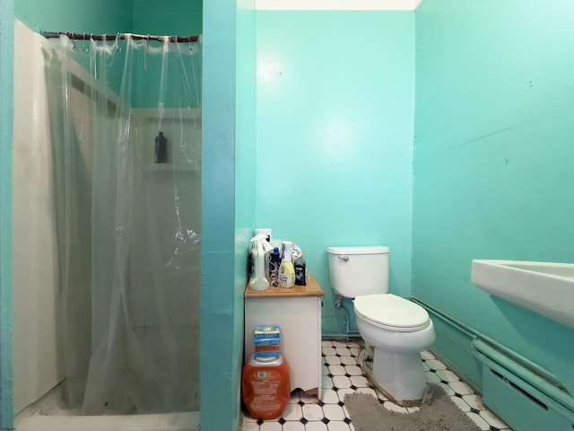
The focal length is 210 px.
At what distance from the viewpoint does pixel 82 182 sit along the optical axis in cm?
93

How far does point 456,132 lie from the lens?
123 centimetres

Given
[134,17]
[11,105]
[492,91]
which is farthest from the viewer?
[134,17]

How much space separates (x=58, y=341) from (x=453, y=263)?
195cm

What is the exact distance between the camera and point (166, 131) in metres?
0.96

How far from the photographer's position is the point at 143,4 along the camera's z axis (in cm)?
146

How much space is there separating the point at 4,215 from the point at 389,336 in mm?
1245

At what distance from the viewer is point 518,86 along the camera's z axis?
927 mm

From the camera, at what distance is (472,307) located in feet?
3.63

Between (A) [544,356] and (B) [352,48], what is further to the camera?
(B) [352,48]

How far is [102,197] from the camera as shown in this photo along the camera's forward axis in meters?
0.91

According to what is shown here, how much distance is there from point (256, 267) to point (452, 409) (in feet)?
3.59

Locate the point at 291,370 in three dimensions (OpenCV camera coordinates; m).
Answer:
(0.02, 0.74, 1.02)

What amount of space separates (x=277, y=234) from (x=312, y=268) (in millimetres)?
347

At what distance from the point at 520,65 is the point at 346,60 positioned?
0.96 meters

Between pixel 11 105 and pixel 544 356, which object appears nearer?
pixel 11 105

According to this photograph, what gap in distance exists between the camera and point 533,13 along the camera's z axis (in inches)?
34.5

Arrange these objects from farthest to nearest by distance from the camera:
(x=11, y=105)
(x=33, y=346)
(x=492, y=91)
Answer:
(x=492, y=91) > (x=33, y=346) > (x=11, y=105)

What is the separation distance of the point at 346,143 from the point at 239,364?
1.46 metres

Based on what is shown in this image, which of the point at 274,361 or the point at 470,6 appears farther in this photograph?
the point at 470,6

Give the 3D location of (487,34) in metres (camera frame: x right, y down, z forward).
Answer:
(0.99, -0.89, 1.06)

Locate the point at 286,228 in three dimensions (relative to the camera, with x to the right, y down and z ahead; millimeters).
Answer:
(-3, 94, 1543)

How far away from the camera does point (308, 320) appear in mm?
1028
